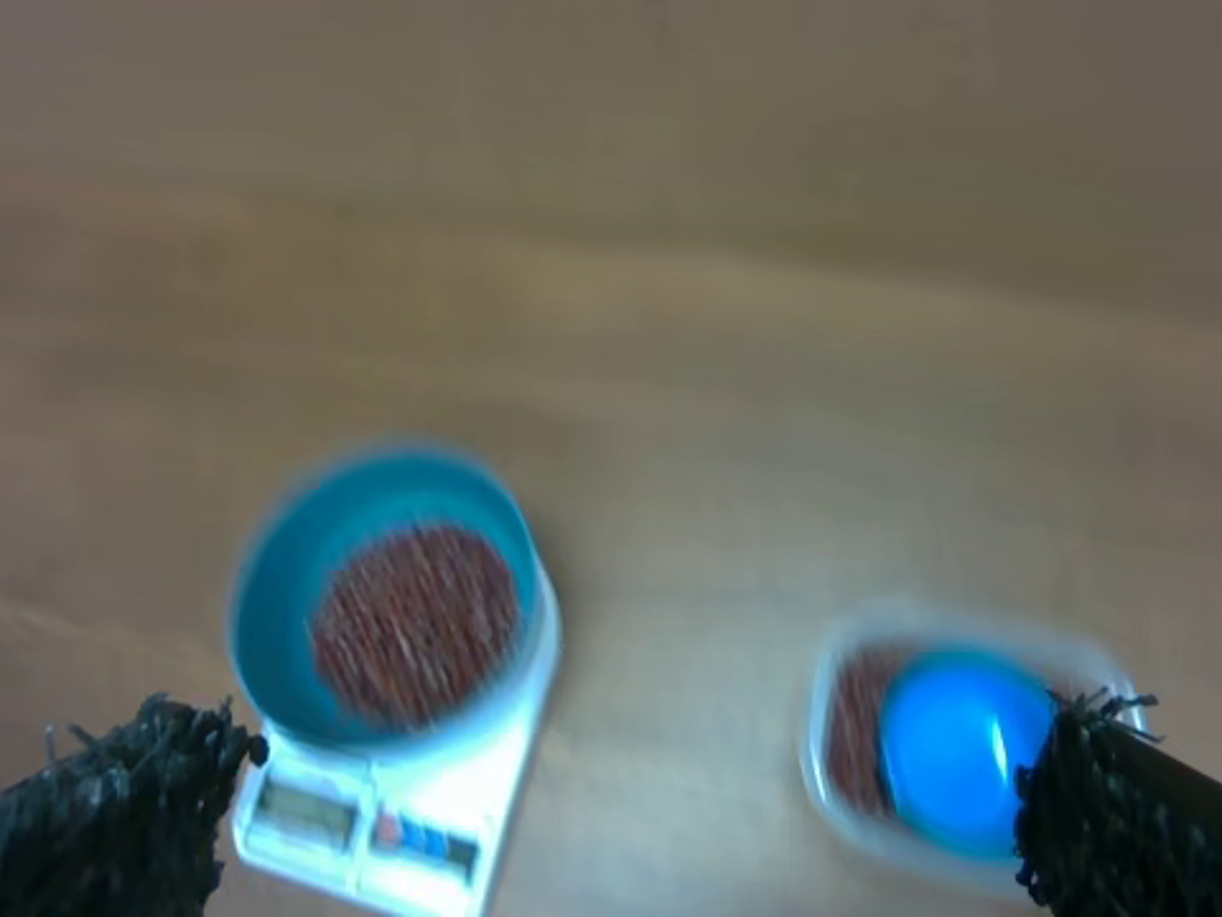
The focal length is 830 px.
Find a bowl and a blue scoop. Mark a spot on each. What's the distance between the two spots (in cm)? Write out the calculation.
Bowl: pixel (395, 487), depth ~ 48.8 cm
Blue scoop: pixel (966, 724), depth ~ 43.3 cm
Offset across the image ~ 33.9 cm
Depth offset = 48.8 - 43.3 = 5.5 cm
Distance = sqrt(offset across the image**2 + depth offset**2) = sqrt(33.9**2 + 5.5**2) = 34.3 cm
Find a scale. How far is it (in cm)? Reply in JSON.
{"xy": [378, 818], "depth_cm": 46.1}
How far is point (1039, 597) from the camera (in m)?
0.495
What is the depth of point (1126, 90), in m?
0.442
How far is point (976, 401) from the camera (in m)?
0.555
